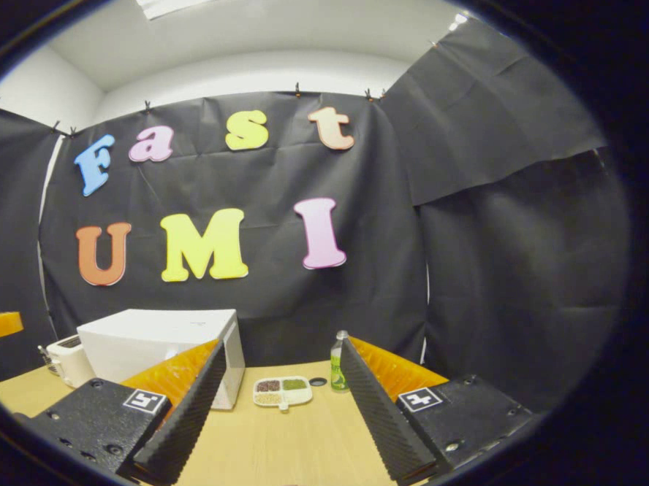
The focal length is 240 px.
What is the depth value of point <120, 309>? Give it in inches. 25.5 inches
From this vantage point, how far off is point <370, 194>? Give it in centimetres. 94.6 centimetres
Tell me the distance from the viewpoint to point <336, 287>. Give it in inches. 33.7 inches
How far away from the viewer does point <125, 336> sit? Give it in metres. 0.344 metres
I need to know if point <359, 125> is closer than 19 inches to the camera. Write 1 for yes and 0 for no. 0
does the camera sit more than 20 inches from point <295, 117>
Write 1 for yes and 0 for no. 1
